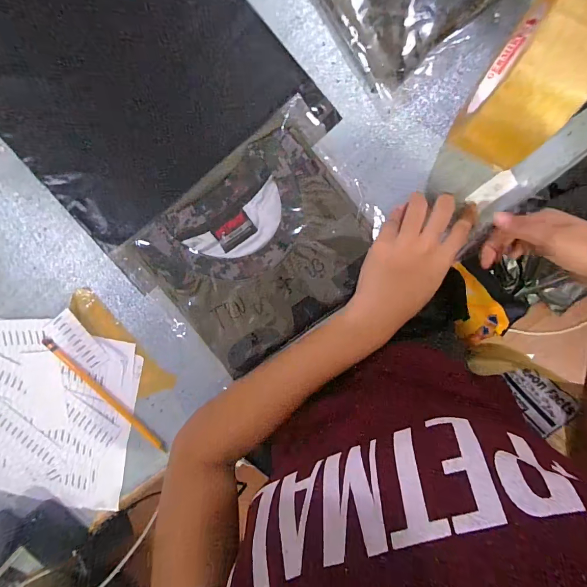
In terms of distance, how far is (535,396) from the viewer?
0.390 m

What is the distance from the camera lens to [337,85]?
34.2 cm

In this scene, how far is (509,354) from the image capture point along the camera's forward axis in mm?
489

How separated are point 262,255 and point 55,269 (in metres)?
0.235

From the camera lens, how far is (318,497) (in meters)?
0.217

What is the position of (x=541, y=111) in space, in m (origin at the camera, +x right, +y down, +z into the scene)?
(0.166, -0.121, 0.234)

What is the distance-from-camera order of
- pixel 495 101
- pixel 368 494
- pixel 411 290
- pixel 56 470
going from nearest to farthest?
pixel 368 494 → pixel 495 101 → pixel 411 290 → pixel 56 470

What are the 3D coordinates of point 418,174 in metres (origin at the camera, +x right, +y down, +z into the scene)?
(0.124, -0.118, 0.346)

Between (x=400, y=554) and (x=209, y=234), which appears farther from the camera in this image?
(x=209, y=234)

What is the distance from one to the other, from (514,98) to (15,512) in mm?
680

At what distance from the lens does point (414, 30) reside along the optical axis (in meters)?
0.318

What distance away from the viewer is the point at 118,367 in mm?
397

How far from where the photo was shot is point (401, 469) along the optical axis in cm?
20.7

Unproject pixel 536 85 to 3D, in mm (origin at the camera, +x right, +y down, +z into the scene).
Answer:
(158, -136, 229)

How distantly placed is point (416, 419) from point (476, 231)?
0.214 meters

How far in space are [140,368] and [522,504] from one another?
365 millimetres

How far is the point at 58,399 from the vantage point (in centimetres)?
40.7

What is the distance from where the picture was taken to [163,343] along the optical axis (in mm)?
392

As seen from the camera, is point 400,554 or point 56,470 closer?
point 400,554

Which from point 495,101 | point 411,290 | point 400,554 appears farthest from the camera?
point 411,290

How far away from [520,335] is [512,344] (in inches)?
1.45

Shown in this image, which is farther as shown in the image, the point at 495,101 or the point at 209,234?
the point at 209,234

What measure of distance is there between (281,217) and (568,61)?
0.234 metres
